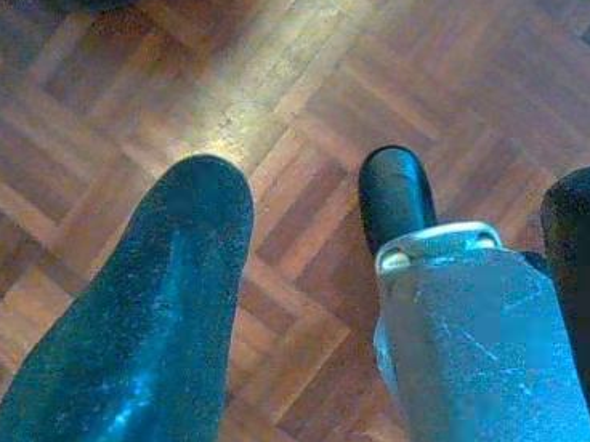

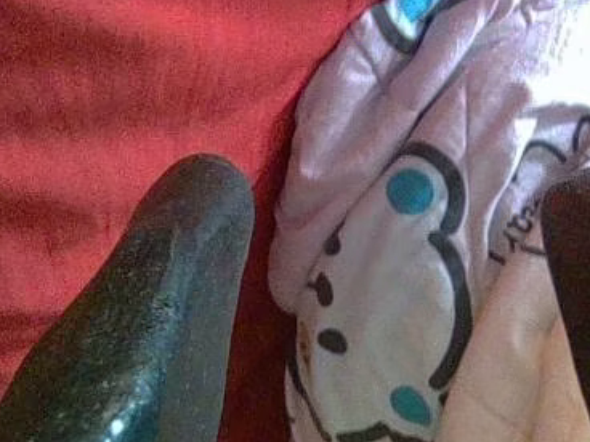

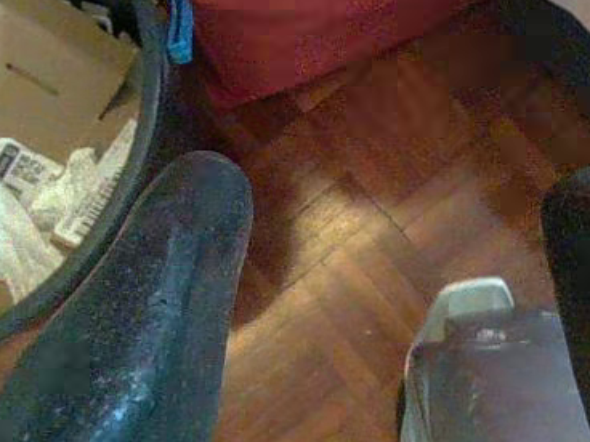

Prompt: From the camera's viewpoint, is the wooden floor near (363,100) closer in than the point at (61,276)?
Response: no

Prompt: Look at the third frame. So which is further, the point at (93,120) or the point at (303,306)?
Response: I'd go with the point at (303,306).

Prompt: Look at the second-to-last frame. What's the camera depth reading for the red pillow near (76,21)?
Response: It's roughly 18.9 cm from the lens.

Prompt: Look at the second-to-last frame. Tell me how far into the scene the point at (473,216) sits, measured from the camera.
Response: 35.5 cm from the camera.

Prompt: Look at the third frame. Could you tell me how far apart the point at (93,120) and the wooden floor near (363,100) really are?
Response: That's roughly 24.8 cm.

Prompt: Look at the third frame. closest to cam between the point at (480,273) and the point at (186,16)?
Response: Closer: the point at (186,16)

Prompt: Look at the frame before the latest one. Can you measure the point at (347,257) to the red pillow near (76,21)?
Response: Around 23.9 cm, point to point.

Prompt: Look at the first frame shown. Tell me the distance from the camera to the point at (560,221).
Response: Maybe 9.7 cm.

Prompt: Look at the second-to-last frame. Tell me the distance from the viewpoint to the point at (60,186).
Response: About 25.2 cm from the camera.

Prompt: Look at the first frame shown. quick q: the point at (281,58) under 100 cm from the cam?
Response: yes

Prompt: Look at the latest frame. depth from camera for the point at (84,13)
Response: About 46.8 cm.

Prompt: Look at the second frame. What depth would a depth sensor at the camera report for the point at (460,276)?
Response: I'd say 35.8 cm.

